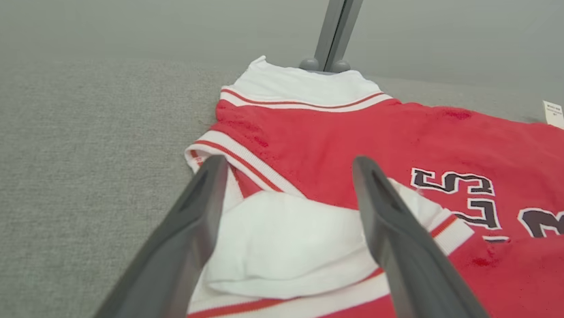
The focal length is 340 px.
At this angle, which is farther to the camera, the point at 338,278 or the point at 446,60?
the point at 446,60

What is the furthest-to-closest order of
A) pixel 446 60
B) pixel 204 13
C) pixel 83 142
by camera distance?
1. pixel 446 60
2. pixel 204 13
3. pixel 83 142

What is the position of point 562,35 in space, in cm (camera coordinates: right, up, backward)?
(63.8, 28.1, -69.4)

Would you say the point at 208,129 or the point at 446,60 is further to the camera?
the point at 446,60

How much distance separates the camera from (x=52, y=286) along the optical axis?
0.489 feet

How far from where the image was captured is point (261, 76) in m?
0.319

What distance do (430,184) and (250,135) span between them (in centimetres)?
13.2

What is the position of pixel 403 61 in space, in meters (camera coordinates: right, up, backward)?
(0.258, 0.207, -0.686)

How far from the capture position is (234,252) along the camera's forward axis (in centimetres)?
15.8

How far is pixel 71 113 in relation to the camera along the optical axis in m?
0.236

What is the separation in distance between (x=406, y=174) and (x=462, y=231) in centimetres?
6.7

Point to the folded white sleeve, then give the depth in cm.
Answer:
(287,242), 16.3 cm

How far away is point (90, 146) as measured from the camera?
0.699 ft

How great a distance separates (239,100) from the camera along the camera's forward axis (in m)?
0.261

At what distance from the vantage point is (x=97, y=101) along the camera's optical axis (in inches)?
9.89

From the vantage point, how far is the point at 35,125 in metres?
0.220

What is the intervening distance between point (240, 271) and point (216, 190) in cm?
7.0

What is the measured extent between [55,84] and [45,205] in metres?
0.132
